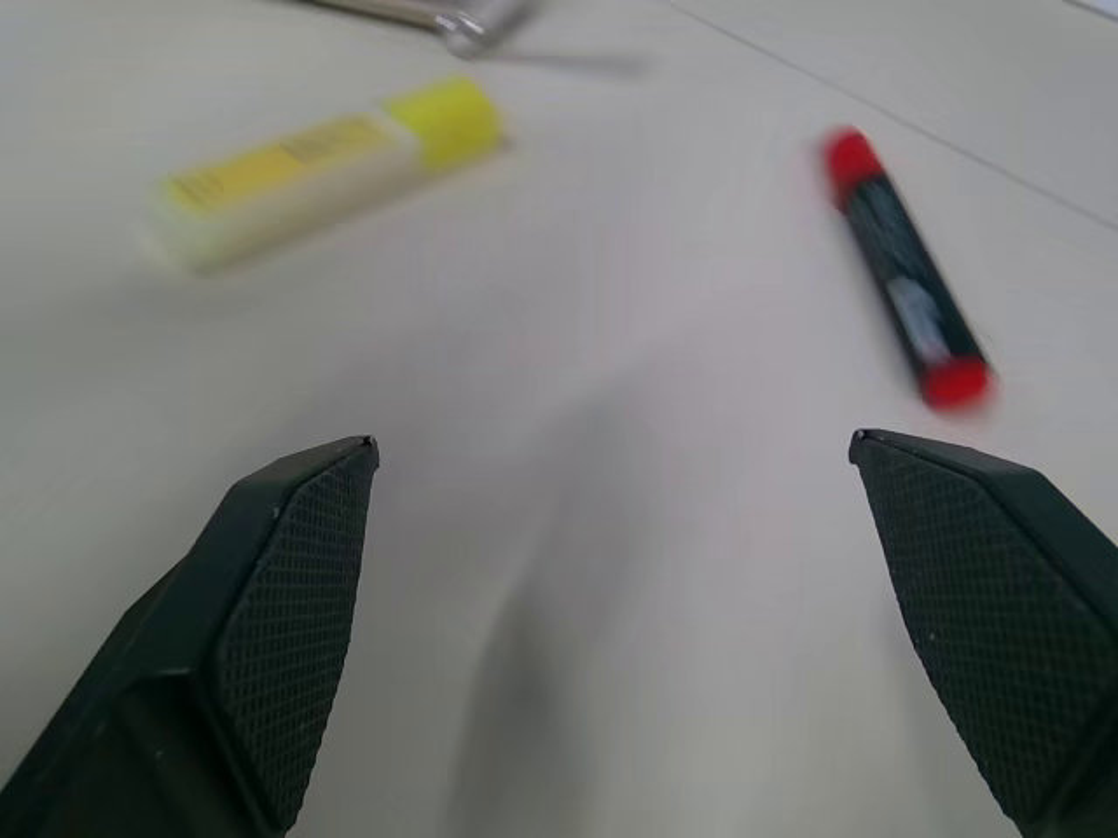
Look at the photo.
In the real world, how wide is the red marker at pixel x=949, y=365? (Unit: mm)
20
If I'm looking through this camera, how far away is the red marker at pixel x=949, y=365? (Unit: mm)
190
